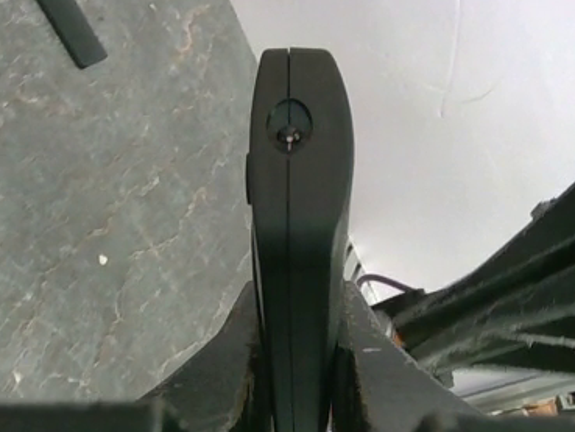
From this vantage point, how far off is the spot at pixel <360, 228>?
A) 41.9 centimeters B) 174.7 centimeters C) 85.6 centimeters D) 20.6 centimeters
C)
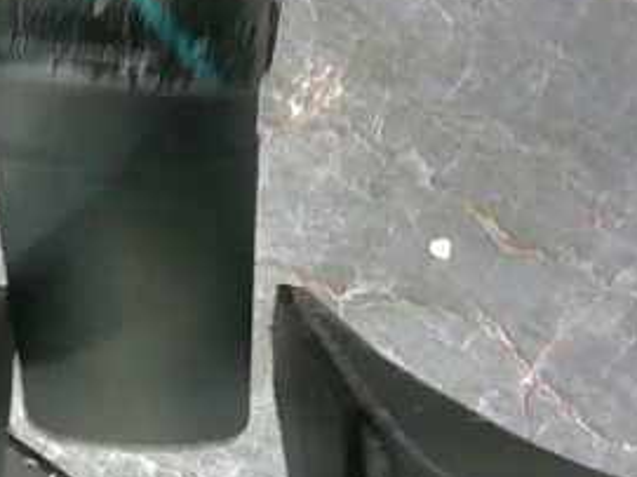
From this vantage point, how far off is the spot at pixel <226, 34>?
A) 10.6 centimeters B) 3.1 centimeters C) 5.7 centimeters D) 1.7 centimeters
A)
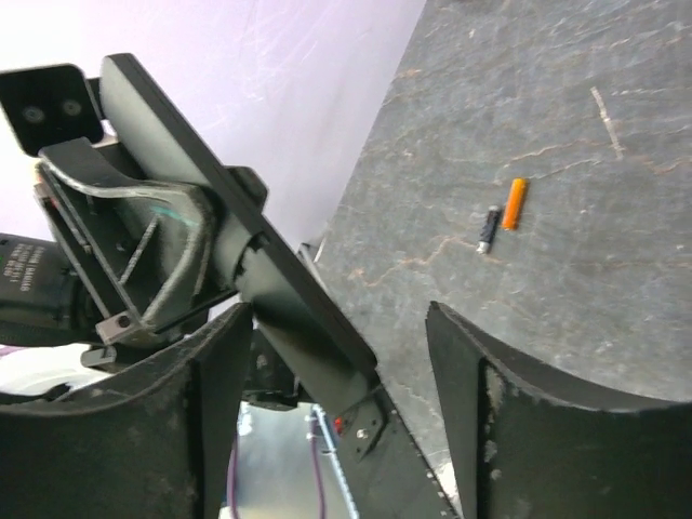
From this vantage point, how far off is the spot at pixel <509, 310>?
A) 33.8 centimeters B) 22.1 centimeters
A)
